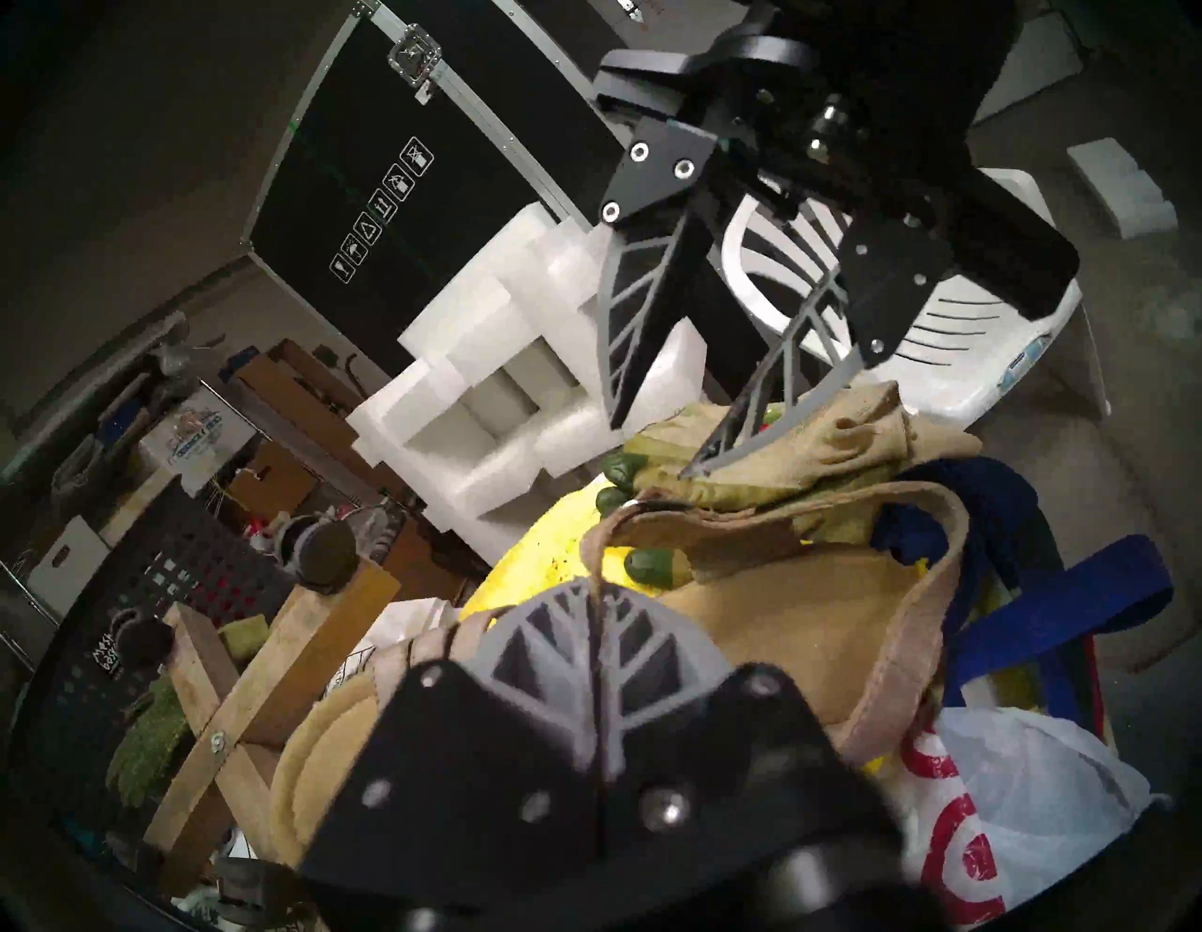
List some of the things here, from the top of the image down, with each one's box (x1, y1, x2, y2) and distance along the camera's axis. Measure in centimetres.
1. white plastic chair: [722, 170, 1109, 427], 75.5 cm
2. white styrofoam packaging: [348, 205, 706, 562], 122.1 cm
3. white foam block: [503, 337, 577, 412], 110.7 cm
4. cardboard box: [236, 355, 411, 500], 230.8 cm
5. white foam block: [535, 388, 624, 478], 93.6 cm
6. cardboard box: [227, 441, 318, 522], 184.8 cm
7. cardboard box: [382, 520, 464, 603], 177.0 cm

